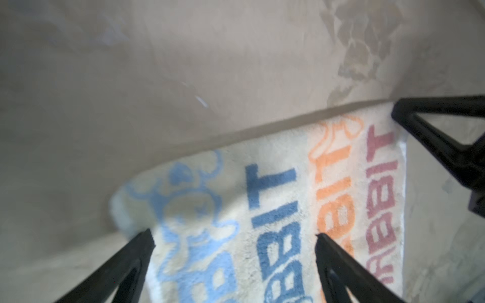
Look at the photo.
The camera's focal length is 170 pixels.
the RABBIT towel @ (275,196) offset from the gripper tips along pointing direction (m) = 0.045
the RABBIT towel @ (275,196) lateral side relative to the gripper = right
